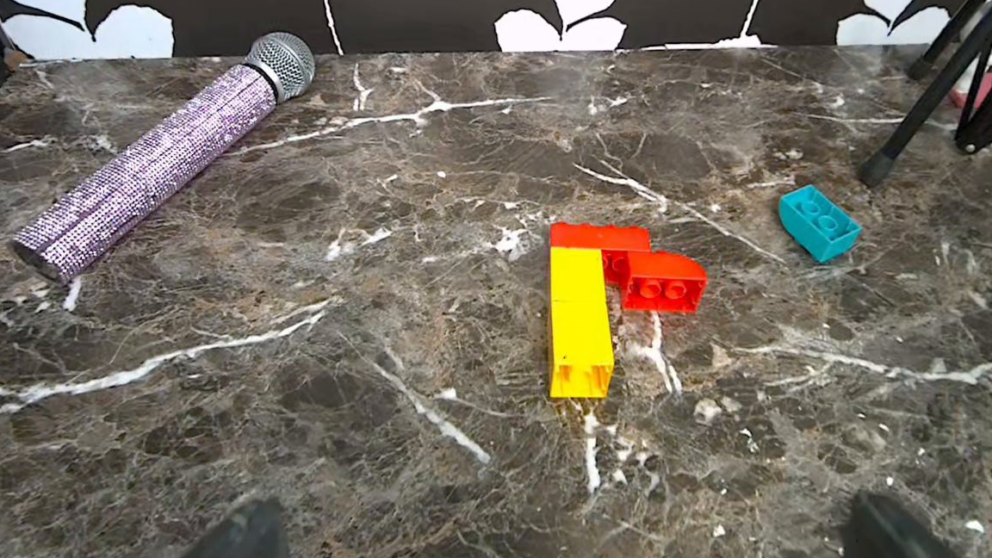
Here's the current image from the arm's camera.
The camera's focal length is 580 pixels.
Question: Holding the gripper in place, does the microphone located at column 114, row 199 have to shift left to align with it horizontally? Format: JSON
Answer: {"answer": false}

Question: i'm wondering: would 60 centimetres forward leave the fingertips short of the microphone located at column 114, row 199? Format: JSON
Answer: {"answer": false}

